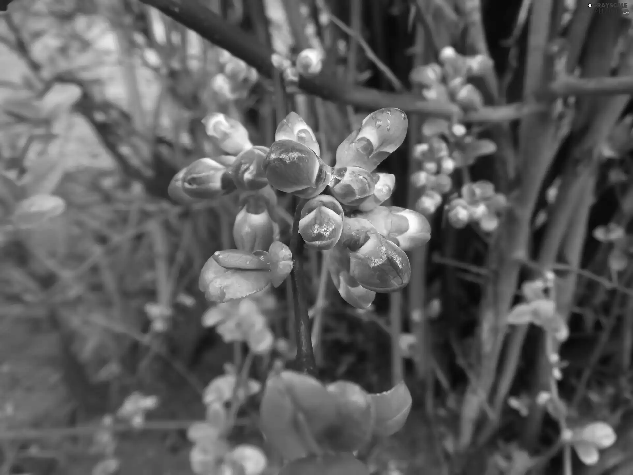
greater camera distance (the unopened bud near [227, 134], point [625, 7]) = point [625, 7]
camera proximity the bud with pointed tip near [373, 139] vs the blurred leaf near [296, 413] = blurred leaf
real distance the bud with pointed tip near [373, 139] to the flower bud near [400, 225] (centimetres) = 1.9
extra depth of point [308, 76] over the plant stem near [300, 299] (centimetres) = 5.7
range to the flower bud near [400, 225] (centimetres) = 14.0
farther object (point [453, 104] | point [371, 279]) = point [453, 104]
